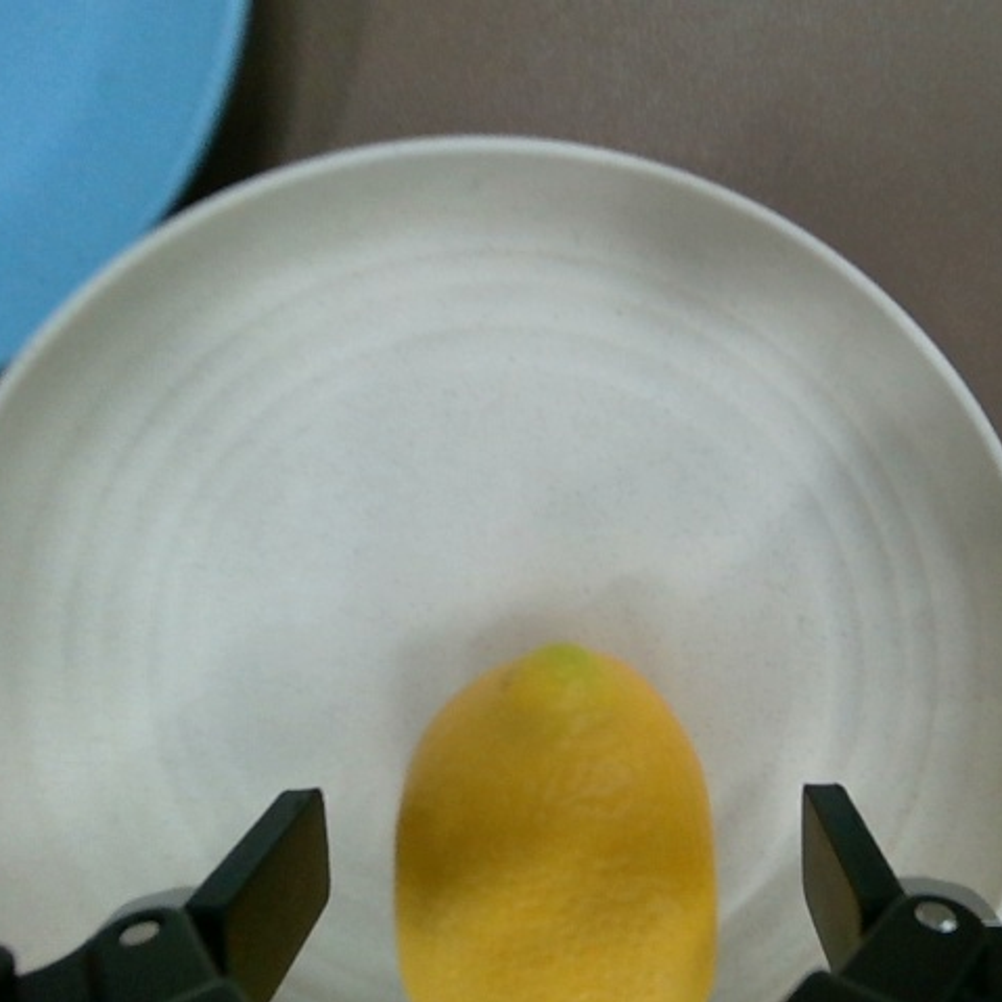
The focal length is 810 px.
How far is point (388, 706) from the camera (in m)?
0.18
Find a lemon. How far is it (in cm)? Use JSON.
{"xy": [555, 858], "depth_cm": 12.7}
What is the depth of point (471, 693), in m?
0.15
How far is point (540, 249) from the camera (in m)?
0.16
